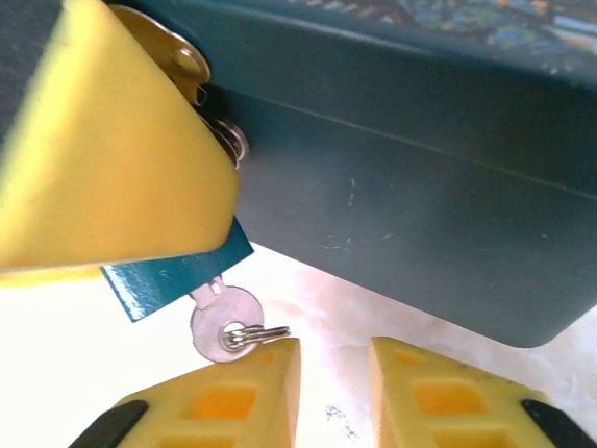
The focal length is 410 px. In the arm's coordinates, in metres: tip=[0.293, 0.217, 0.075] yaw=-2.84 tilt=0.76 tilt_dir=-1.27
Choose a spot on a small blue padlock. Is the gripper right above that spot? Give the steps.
Small blue padlock: pixel (172, 279)
Spot straight below the gripper: (334, 348)
Gap right in the image ~ -0.028 m
Gap up in the image ~ 0.014 m
Image right, in the arm's axes = (cos(yaw), sin(yaw)) = (cos(-2.84), sin(-2.84)) = (-0.955, -0.297)
Image up, in the arm's axes = (-sin(yaw), cos(yaw)) = (0.297, -0.955)
Move = gap right * image right + gap up * image up = -0.028 * (-0.955, -0.297) + 0.014 * (0.297, -0.955) = (0.031, -0.005) m
Goal = tip + move = (0.293, 0.217) + (0.031, -0.005) = (0.324, 0.212) m
Distance to move = sqrt(0.031**2 + (-0.005)**2) = 0.031 m
Lined up (within 0.02 m)? 0.031 >= 0.02, so no
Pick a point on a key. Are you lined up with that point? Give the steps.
Key: pixel (222, 323)
Spot straight below the gripper: (334, 348)
Gap right in the image ~ -0.021 m
Gap up in the image ~ 0.007 m
Image right, in the arm's axes = (cos(yaw), sin(yaw)) = (cos(-2.84), sin(-2.84)) = (-0.955, -0.297)
Image up, in the arm's axes = (-sin(yaw), cos(yaw)) = (0.297, -0.955)
Move = gap right * image right + gap up * image up = -0.021 * (-0.955, -0.297) + 0.007 * (0.297, -0.955) = (0.022, 0.000) m
Goal = tip + move = (0.293, 0.217) + (0.022, 0.000) = (0.315, 0.217) m
Distance to move = sqrt(0.022**2 + 0.000**2) = 0.022 m
Lined up (within 0.02 m)? 0.022 >= 0.02, so no
